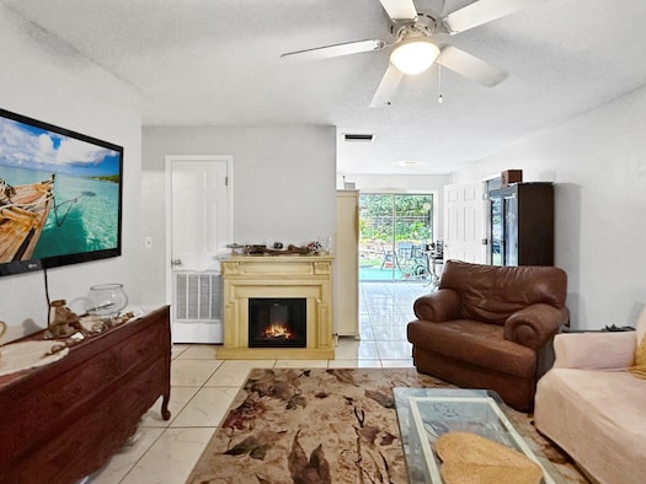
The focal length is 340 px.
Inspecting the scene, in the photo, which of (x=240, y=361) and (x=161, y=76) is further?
(x=240, y=361)

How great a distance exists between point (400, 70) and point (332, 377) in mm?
2446

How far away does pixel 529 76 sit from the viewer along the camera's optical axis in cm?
231

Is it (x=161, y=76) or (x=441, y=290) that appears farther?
(x=441, y=290)

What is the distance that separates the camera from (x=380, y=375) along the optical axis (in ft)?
9.80

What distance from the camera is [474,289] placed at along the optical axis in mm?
3104

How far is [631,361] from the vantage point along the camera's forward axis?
1.91m

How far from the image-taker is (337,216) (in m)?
3.93

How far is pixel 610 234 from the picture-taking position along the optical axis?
9.16ft

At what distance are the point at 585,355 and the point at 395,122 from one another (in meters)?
2.61

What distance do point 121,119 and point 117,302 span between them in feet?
4.46

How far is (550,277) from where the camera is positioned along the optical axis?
9.06ft

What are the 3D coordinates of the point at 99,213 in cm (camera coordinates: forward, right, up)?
(231, -145, 19)

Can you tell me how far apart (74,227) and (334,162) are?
2362 mm

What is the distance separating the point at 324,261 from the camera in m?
3.40

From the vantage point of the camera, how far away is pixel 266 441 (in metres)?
2.12

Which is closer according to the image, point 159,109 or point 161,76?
point 161,76

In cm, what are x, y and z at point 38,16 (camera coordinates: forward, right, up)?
(181, -145, 117)

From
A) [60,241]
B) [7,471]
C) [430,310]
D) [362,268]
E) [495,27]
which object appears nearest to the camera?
[7,471]

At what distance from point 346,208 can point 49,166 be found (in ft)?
8.77

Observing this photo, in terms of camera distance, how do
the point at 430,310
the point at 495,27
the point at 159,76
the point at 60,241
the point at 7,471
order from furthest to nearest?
the point at 430,310, the point at 159,76, the point at 60,241, the point at 495,27, the point at 7,471

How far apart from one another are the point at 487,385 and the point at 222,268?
2.59 meters

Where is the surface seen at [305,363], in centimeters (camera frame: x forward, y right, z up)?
(331, -15, -116)
